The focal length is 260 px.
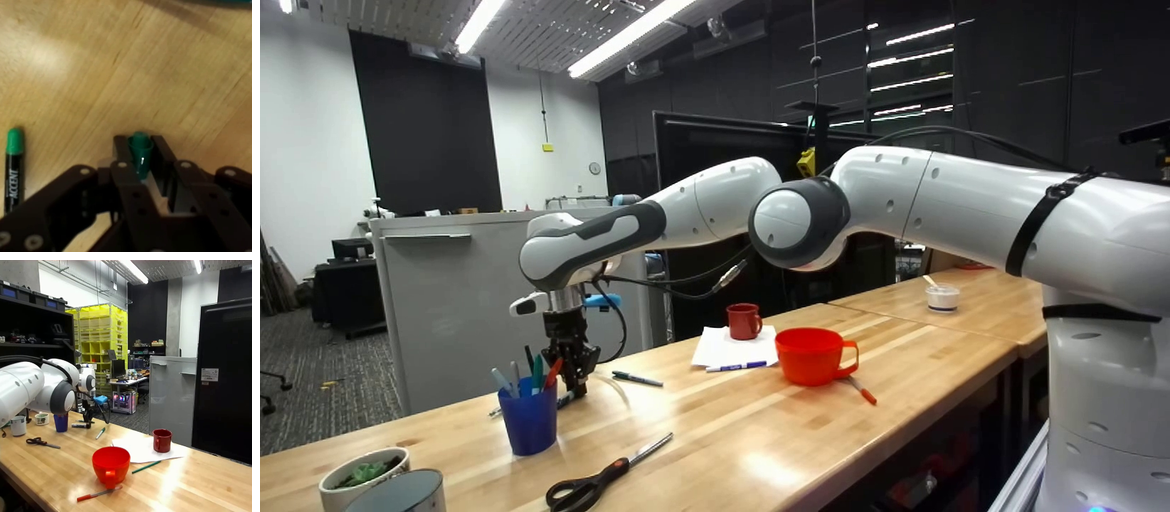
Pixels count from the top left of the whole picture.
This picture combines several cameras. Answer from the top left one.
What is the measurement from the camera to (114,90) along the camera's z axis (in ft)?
0.53

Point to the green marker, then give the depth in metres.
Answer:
(141,155), 0.155 metres

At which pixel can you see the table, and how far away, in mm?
(79, 70), 155 mm

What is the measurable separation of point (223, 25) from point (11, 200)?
0.564 feet

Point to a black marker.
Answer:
[14,175]

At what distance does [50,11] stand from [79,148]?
0.09 m

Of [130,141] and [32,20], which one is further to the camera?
[130,141]

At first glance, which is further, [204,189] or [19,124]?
[19,124]

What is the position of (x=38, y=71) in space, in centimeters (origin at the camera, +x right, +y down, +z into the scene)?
(-5.3, -3.3, 15.0)

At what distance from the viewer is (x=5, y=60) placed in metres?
0.14

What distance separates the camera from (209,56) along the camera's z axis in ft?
0.55

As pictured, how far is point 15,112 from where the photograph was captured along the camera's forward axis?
0.510 feet

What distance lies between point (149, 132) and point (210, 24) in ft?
0.24

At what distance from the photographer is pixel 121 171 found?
121 millimetres

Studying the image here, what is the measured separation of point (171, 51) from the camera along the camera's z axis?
16.1 centimetres

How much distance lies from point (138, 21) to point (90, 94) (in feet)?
0.17

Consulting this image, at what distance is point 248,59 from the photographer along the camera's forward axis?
0.17 m

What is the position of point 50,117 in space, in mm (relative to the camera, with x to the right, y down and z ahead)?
(-49, -5, 161)

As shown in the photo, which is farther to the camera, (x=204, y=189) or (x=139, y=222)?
(x=204, y=189)

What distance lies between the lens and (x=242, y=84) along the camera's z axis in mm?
176
